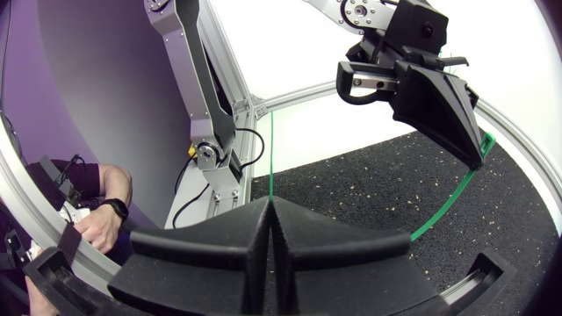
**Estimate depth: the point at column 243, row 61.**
Around 25.8 in.

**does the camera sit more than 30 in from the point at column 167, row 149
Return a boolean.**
True

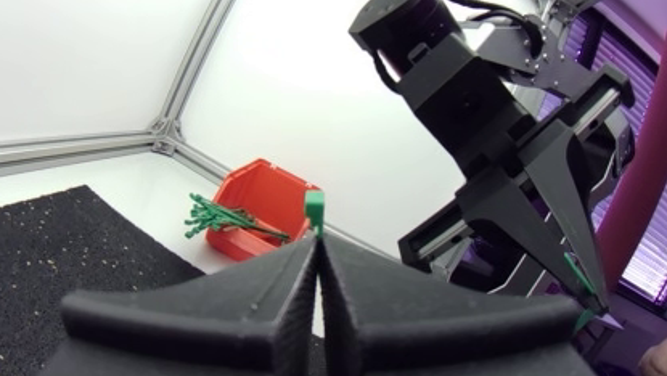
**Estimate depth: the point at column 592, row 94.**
Around 6.1 in.

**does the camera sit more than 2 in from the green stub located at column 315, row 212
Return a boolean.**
True

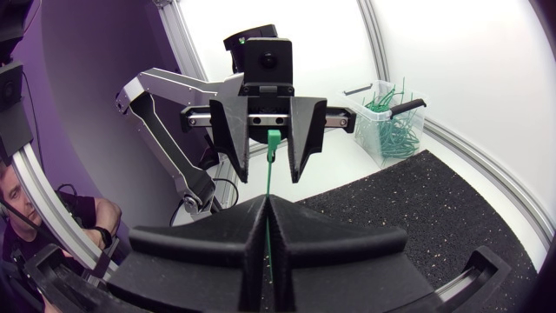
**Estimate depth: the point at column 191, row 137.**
Around 87.2 in.

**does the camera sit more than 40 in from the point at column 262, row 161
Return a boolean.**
False

